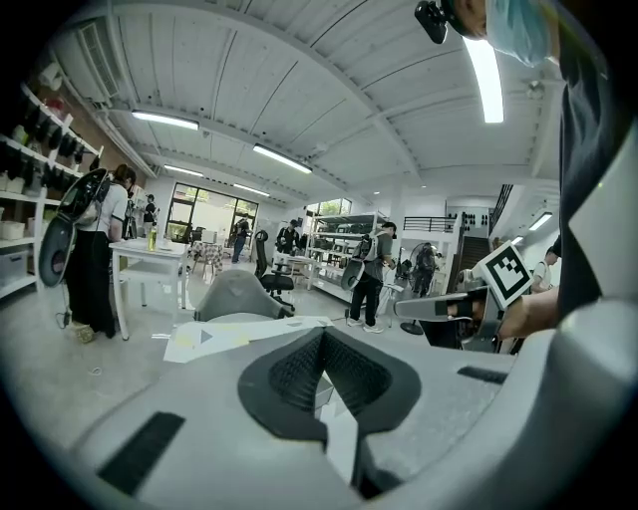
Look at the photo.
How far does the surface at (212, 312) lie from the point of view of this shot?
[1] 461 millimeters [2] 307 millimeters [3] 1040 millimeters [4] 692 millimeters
[4]
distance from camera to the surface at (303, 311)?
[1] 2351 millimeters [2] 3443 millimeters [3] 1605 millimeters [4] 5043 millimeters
[1]
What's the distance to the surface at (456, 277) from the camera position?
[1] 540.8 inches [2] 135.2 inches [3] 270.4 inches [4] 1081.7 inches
[2]
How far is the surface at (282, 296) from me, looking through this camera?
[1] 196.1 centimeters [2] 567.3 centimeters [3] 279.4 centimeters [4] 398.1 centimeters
[3]
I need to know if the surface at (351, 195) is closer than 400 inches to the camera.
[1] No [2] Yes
[2]
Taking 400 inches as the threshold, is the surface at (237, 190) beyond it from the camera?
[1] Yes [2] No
[2]
